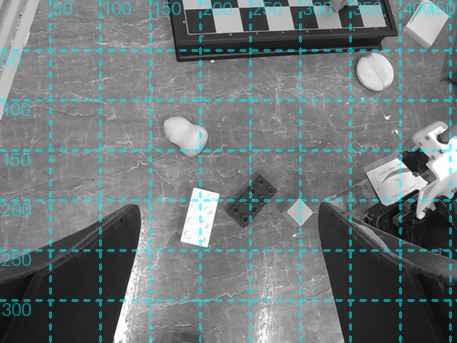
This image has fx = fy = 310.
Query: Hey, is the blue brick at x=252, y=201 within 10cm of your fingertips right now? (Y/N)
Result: N.
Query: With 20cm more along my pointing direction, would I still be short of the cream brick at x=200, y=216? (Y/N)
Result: N.
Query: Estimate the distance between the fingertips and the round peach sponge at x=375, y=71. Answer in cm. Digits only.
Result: 40.5
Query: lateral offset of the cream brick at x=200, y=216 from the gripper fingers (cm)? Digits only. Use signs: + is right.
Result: -3.4
